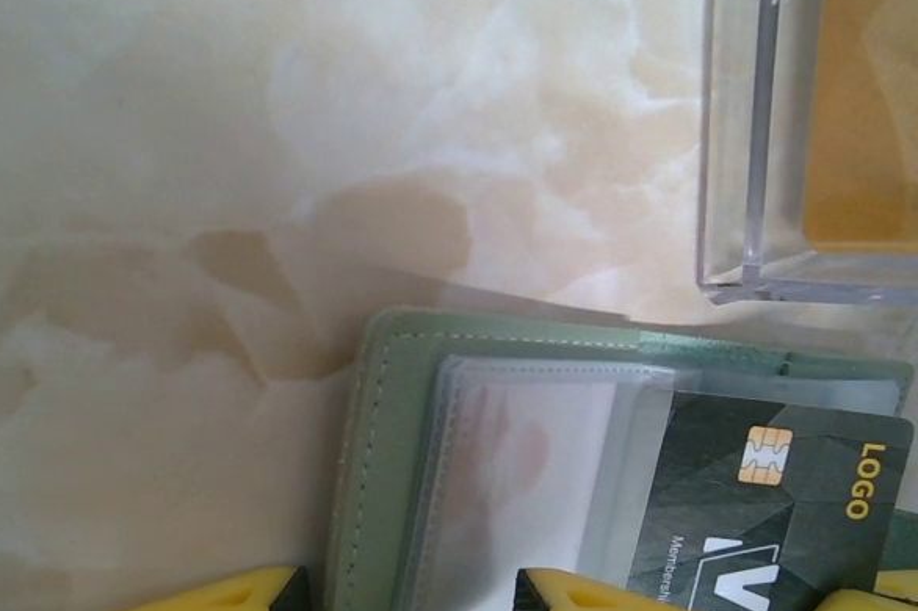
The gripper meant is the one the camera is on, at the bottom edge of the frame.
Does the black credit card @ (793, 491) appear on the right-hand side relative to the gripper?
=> yes
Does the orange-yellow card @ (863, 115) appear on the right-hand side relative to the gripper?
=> yes
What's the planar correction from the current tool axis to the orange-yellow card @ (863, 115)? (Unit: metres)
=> You'd move 0.082 metres right and 0.065 metres up.
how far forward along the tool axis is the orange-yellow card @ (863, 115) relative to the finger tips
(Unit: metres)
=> About 0.051 metres, forward only.
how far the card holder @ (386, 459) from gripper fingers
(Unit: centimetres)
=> Close to 2.2 centimetres.
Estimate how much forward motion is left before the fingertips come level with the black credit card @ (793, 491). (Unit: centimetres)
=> Around 2.6 centimetres to go.
